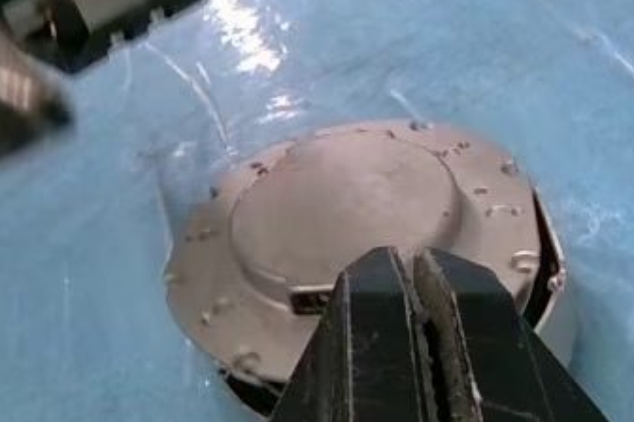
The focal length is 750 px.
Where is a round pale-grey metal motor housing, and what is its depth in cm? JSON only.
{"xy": [261, 253], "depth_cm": 16.9}
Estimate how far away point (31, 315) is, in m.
0.259
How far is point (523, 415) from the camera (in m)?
0.064
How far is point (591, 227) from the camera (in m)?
0.209
